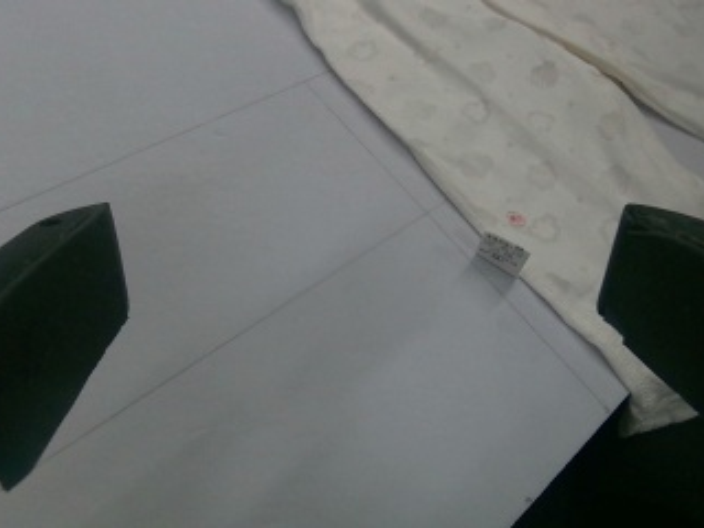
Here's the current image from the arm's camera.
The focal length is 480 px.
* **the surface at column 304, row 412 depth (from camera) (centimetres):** 16.4
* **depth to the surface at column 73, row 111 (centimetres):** 20.4
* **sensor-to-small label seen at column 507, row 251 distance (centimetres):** 19.4
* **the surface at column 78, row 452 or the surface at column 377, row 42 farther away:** surface at column 377, row 42
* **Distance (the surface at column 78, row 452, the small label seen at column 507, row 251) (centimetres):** 16.8
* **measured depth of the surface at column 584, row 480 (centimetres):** 17.2
